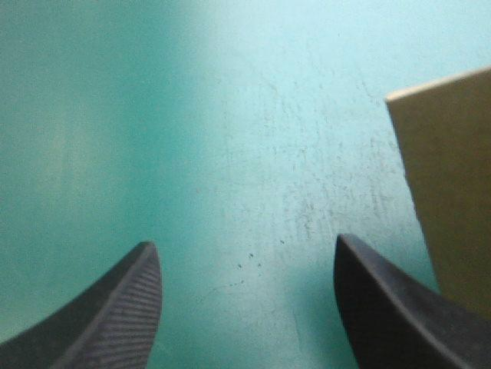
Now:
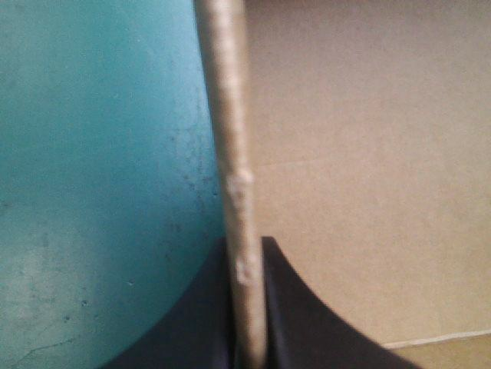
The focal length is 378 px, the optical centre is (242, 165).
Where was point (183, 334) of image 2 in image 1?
on the gripper
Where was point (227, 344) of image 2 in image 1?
on the gripper
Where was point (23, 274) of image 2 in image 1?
[219, 240]
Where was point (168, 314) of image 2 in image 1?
on the gripper
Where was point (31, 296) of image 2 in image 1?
[224, 254]
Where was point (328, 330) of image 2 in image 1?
on the gripper
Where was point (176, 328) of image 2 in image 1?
on the gripper
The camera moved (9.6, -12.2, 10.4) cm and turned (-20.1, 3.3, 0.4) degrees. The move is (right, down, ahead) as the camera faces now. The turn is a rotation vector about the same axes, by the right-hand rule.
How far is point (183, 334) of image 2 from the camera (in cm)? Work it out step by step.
Same point in image 1: it moves with the camera, so can't triangulate
Depth by eye ~ 6.9 cm
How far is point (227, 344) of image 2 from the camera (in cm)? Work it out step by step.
Same point in image 1: it moves with the camera, so can't triangulate
Depth by eye ~ 6.9 cm
